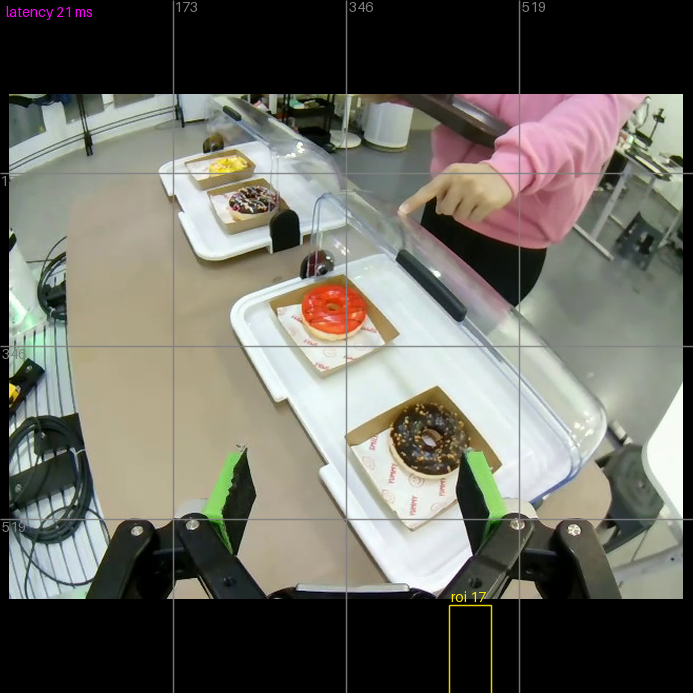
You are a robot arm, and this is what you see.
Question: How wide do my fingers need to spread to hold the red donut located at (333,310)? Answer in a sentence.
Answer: To grasp the red donut located at (333,310), the gripper must open about 8.8cm.

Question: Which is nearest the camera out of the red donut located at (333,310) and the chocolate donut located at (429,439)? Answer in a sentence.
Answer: Of the red donut located at (333,310) and the chocolate donut located at (429,439), nearest the camera position is the chocolate donut.

